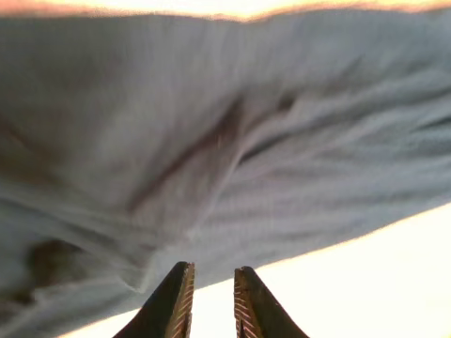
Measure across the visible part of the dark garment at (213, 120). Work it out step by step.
True span: about 16.3 cm
Edges: (211, 21), (217, 281)
Span in the image = sqrt((217 - 211)^2 + (281 - 21)^2) = 260 px
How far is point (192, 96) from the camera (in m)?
0.164
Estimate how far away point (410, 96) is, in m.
0.223
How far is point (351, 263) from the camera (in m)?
0.261
